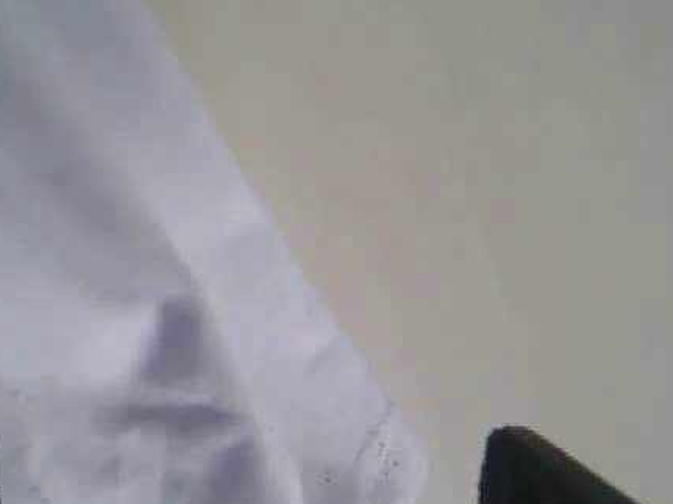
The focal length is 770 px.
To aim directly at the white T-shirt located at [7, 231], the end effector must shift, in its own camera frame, up.
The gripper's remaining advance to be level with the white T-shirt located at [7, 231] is 0.03 metres.
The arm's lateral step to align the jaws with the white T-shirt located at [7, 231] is 0.04 metres to the left.
